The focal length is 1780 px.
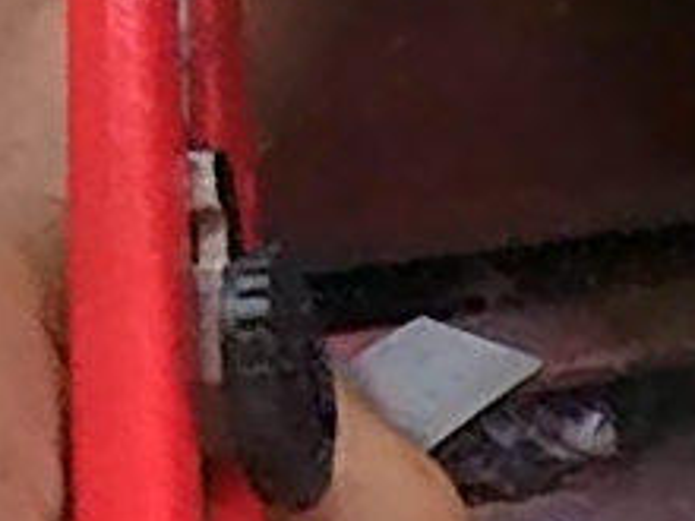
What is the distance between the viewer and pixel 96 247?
144mm

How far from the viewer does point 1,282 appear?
0.139 meters

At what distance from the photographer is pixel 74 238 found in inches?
5.69

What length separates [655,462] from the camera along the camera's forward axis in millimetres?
328

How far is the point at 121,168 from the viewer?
14.7 centimetres

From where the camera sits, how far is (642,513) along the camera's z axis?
12.85 inches
